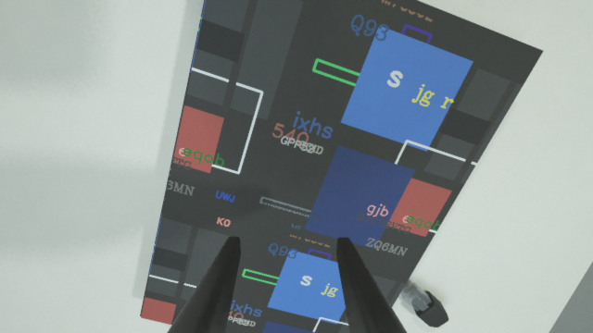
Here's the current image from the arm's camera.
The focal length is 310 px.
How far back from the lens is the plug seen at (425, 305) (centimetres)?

Somewhere near 20.1 centimetres.

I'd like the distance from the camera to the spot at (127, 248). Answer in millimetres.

The camera is 198 millimetres from the spot at (127, 248).

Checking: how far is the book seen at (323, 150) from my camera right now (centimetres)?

Roughly 15.3 centimetres from the viewpoint.

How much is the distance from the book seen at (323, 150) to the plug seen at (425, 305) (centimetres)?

roughly 12.9 centimetres

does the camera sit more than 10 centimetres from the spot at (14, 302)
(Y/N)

Y

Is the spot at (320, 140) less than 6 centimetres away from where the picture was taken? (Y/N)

N

